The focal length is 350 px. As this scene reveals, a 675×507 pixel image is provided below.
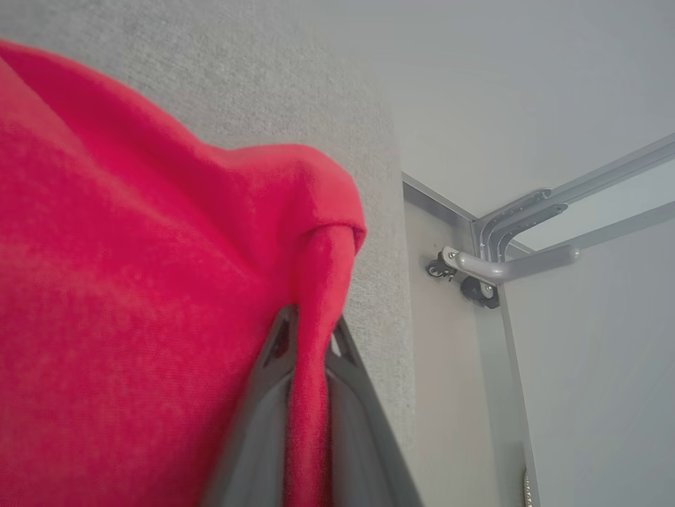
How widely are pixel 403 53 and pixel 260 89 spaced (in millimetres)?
420

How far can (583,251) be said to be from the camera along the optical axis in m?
0.652

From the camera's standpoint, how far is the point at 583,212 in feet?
2.341

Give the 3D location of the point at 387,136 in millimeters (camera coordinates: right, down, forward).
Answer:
(29, -70, 220)

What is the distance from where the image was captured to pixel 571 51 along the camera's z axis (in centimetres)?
49.6

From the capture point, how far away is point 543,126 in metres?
0.596

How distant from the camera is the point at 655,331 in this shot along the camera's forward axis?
522 mm

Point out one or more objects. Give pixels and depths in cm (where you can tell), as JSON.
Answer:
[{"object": "caster", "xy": [476, 285], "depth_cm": 81.5}, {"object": "red garment", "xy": [65, 282]}]

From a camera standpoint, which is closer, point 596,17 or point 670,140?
point 596,17

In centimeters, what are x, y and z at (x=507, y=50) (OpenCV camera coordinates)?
(22.4, -26.9, 49.9)

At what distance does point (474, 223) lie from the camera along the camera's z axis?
2.697 feet

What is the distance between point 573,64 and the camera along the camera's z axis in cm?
51.1

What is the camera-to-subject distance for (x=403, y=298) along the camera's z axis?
180mm

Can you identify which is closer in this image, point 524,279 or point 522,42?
point 522,42

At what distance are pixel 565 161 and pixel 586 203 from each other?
0.110 meters

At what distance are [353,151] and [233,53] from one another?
73 millimetres

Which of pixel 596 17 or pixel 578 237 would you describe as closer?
pixel 596 17

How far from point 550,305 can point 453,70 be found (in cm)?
43.5
